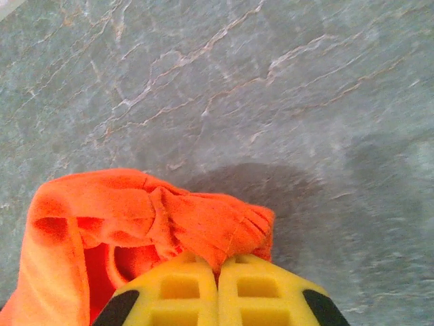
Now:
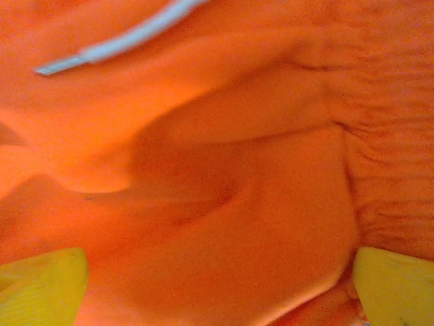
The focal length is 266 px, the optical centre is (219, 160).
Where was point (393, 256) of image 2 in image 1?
on the gripper
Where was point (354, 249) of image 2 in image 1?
moved
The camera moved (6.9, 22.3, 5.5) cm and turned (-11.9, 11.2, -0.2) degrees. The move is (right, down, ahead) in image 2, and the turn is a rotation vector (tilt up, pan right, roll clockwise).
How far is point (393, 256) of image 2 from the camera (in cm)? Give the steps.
In image 1: it moves with the camera, so can't triangulate
Depth ≈ 8.1 cm
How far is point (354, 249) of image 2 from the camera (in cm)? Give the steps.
In image 1: it moved, so can't triangulate
Depth ≈ 9.3 cm
